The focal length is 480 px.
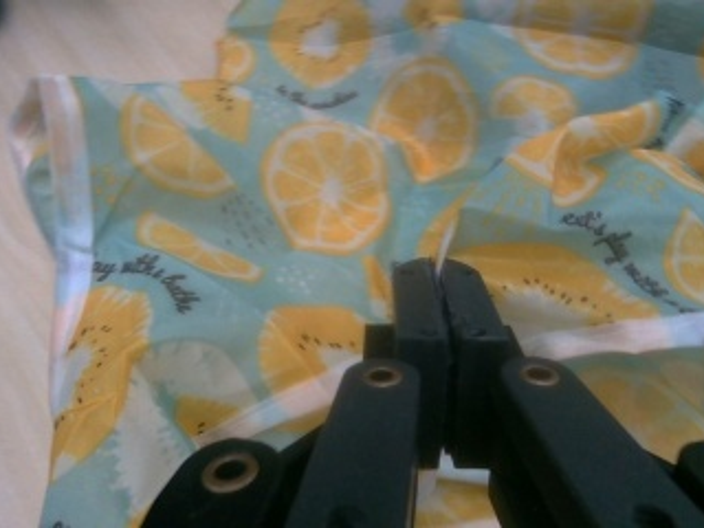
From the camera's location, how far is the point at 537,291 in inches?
6.21

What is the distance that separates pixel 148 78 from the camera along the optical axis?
24.6cm

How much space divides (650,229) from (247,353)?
5.50 inches

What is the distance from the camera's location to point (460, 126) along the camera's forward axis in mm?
206

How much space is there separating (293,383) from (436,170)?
0.372 ft

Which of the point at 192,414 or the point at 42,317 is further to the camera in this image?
the point at 42,317

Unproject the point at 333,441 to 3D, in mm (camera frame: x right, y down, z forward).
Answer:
(-2, 21, 58)

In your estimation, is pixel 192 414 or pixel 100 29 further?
pixel 100 29

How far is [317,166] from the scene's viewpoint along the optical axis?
19.3 cm

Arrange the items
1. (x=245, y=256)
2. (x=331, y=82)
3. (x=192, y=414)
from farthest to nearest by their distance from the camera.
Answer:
(x=331, y=82), (x=245, y=256), (x=192, y=414)

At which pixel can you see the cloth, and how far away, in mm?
(537, 185), 166 mm

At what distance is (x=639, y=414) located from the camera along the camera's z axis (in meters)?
0.142

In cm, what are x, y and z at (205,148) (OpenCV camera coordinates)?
(-5.6, -4.5, 18.8)

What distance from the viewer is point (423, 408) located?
77 millimetres

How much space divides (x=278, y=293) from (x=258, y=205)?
42 millimetres

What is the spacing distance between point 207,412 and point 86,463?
0.029m

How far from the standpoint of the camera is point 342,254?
0.174 m

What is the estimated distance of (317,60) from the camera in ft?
0.746
